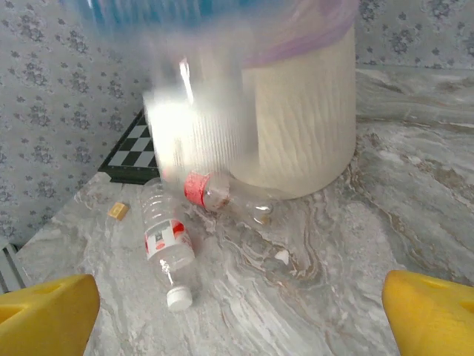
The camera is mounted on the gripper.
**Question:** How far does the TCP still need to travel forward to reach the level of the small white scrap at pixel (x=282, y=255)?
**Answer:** Close to 24.7 centimeters.

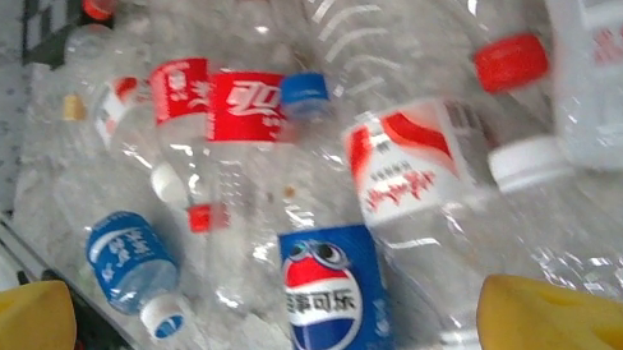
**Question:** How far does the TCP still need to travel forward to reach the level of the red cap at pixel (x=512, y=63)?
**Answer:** Close to 13.7 centimeters.

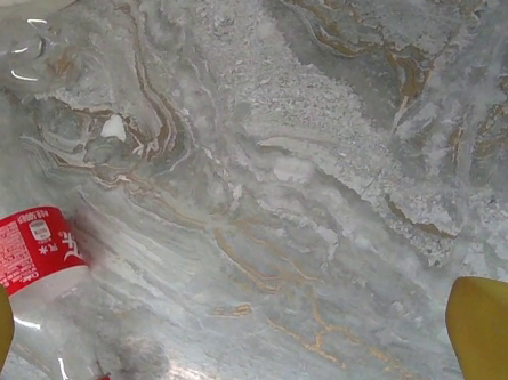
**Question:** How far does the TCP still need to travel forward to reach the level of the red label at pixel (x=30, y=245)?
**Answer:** Close to 14.5 centimeters.

